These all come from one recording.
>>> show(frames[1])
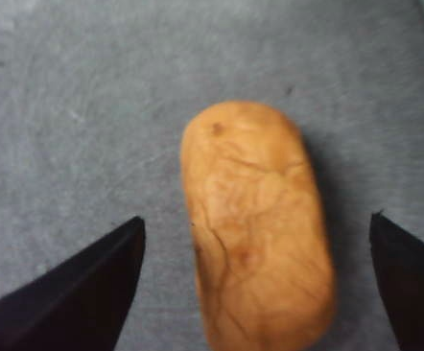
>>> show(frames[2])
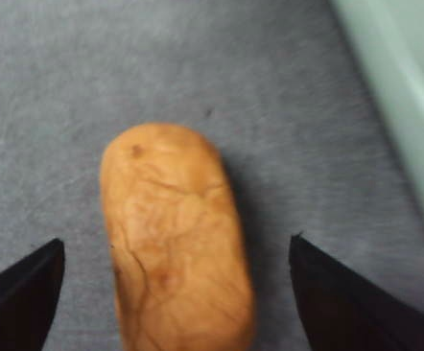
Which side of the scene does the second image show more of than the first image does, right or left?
Right.
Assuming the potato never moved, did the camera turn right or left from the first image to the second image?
Right.
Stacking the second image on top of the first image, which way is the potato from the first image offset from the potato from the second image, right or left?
Right.
